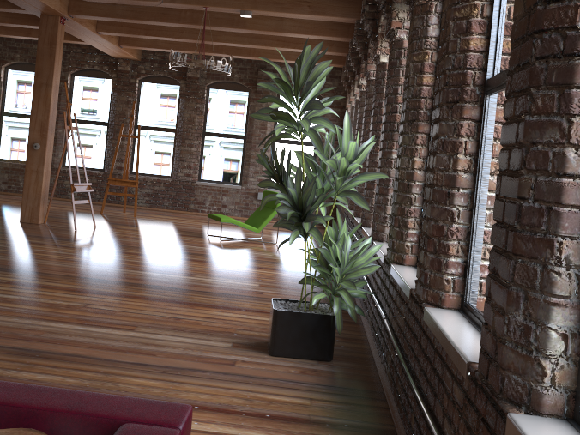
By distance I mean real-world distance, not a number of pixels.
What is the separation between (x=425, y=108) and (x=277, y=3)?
4.95m

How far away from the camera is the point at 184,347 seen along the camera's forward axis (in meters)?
5.03

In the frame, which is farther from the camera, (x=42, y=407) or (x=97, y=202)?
(x=97, y=202)

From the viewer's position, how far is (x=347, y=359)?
5.21 meters

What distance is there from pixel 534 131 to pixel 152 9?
955 cm

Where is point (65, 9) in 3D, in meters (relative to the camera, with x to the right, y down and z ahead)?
(-3.27, -3.02, 10.76)

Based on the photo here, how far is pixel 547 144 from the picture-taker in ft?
6.70

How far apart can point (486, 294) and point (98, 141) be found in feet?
47.6

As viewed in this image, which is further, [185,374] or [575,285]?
[185,374]

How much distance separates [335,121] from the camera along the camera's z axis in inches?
616

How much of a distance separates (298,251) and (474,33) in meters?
7.84

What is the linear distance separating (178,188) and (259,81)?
9.24 feet

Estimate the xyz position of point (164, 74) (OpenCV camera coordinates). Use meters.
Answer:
(-2.63, -2.99, 15.64)

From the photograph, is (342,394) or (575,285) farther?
(342,394)

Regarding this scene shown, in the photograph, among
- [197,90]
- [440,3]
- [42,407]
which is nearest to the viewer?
[42,407]

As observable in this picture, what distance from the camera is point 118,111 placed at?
15.8 metres

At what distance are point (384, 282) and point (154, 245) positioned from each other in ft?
17.5

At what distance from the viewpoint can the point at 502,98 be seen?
3118 mm

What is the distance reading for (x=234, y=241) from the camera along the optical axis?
37.9 feet

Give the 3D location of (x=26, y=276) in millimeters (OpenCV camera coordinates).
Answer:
(-2404, 540, 6889)

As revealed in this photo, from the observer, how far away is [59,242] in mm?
9395

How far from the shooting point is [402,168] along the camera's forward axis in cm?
503

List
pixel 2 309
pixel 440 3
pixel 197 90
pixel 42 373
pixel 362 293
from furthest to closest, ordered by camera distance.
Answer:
pixel 197 90 → pixel 2 309 → pixel 362 293 → pixel 440 3 → pixel 42 373
